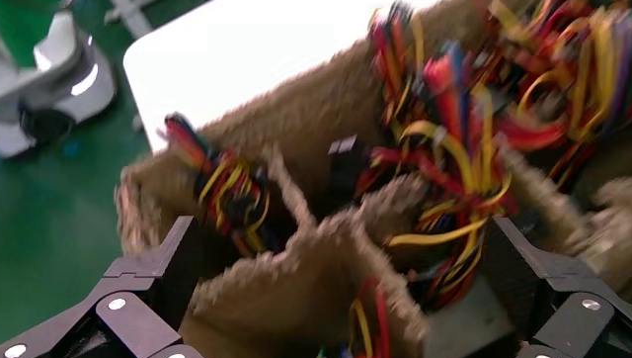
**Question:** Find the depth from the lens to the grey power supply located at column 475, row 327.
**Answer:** That's 295 mm.

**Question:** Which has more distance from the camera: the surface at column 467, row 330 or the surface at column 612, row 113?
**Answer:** The farther one is the surface at column 467, row 330.

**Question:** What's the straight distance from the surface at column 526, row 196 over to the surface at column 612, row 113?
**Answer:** approx 54 mm

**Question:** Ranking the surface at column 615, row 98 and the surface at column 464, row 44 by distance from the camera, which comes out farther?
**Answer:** Looks like the surface at column 464, row 44.

